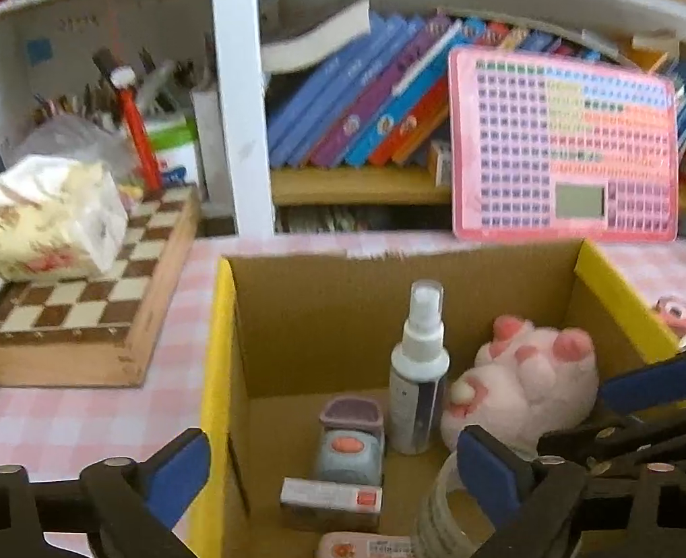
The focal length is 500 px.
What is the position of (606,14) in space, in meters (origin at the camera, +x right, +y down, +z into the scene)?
(0.412, -0.423, 0.636)

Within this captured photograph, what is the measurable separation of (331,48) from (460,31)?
6.24 inches

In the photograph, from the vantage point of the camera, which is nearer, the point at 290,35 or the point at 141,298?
the point at 141,298

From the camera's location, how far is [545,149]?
53.0 centimetres

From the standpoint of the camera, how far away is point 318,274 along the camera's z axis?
301 millimetres

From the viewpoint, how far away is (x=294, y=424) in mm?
333

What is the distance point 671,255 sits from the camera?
0.54 metres

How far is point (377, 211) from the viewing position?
62.5 cm

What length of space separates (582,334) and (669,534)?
0.754ft

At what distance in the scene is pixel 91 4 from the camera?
2.118ft

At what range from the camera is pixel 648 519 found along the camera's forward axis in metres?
0.07

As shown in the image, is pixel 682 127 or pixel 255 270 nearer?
pixel 255 270

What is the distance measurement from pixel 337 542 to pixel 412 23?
52.7 cm

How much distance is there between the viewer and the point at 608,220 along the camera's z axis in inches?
21.58

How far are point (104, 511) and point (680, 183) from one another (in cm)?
80.7

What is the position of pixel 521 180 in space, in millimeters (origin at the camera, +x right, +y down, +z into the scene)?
(199, -112, 534)

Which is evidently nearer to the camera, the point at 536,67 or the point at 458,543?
the point at 458,543
